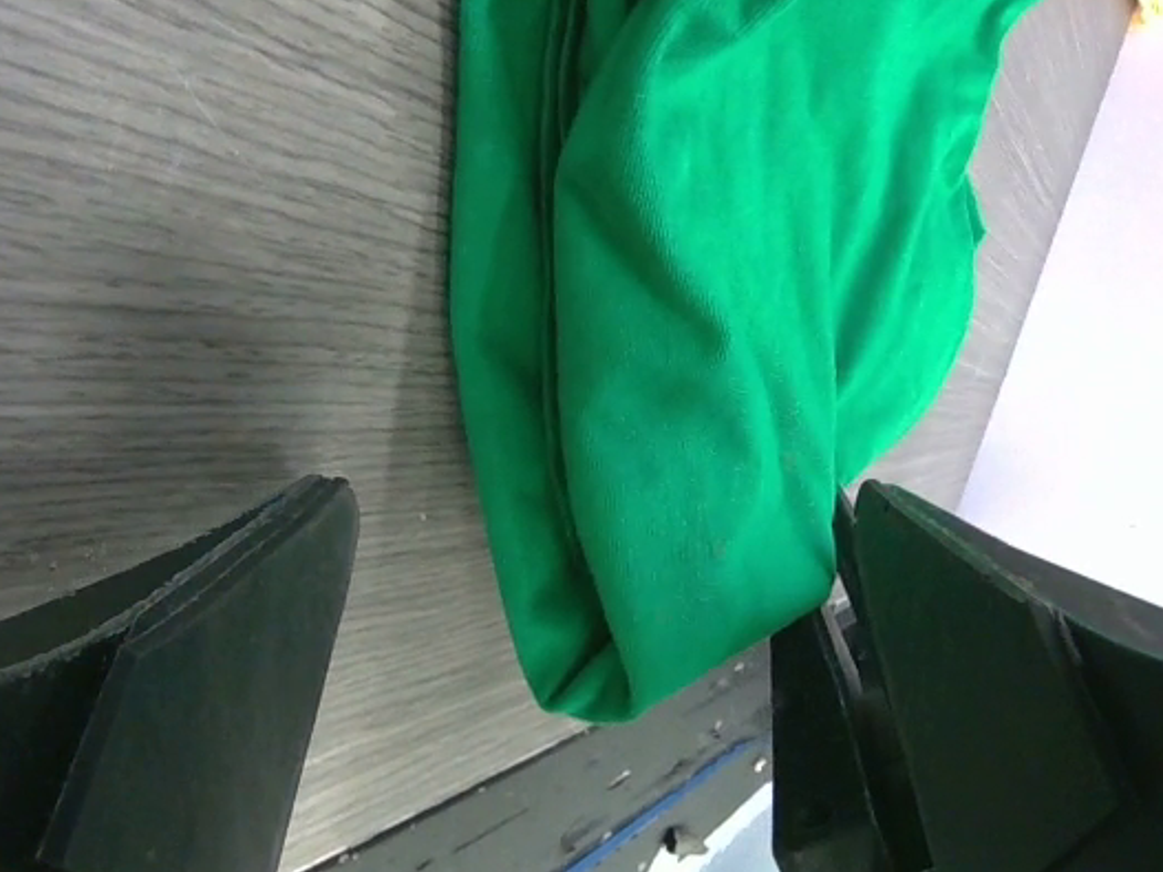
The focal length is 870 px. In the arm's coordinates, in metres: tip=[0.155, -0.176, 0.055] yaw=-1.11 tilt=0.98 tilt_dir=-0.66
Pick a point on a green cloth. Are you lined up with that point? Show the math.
Green cloth: pixel (731, 60)
Spot straight below the gripper: (418, 416)
Gap right in the picture ≈ 0.068 m
Gap up in the picture ≈ 0.062 m
Picture right, in the arm's axes = (cos(yaw), sin(yaw)) = (cos(-1.11), sin(-1.11)) = (0.445, -0.896)
Picture up, in the arm's axes = (-sin(yaw), cos(yaw)) = (0.896, 0.445)
Move = gap right × picture right + gap up × picture up = 0.068 × (0.445, -0.896) + 0.062 × (0.896, 0.445) = (0.086, -0.033) m
Goal = tip + move = (0.155, -0.176) + (0.086, -0.033) = (0.241, -0.209) m
Distance to move = √(0.086² + (-0.033)²) = 0.092 m
Lined up (within 0.02 m)? 0.092 ≥ 0.02, so no
